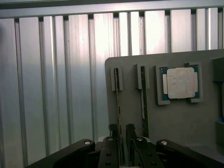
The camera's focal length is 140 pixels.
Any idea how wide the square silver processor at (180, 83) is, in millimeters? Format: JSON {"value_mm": 40}
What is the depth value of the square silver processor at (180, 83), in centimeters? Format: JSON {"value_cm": 19.2}
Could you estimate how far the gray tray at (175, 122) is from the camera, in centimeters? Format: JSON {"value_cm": 20.8}
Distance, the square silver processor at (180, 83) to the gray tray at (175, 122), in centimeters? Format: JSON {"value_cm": 6.2}
